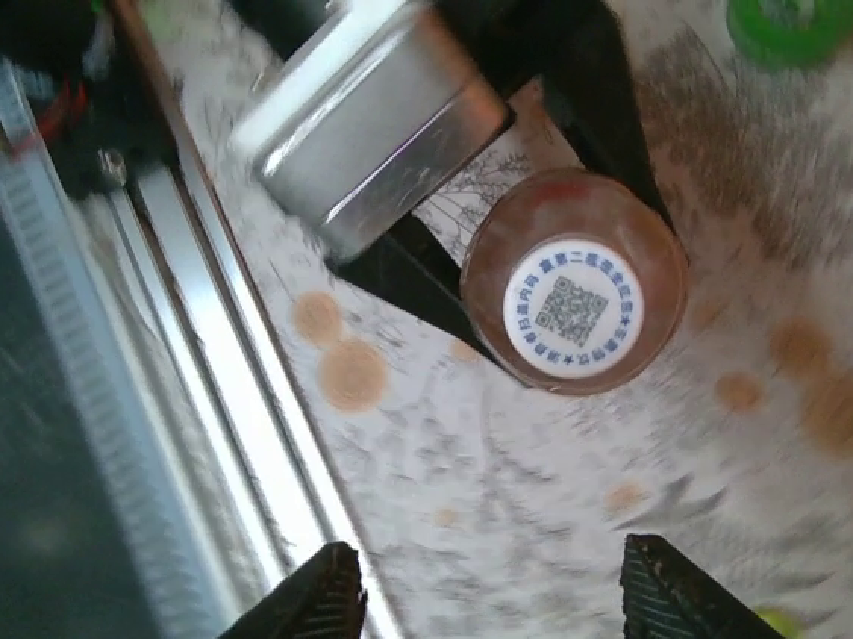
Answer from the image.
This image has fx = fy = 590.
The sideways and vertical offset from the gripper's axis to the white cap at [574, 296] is 17 mm to the right and 31 mm up.
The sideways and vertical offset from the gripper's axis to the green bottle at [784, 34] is 146 mm to the right and 89 mm up.
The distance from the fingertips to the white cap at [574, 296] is 55 mm.
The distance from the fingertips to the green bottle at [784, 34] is 311 mm.
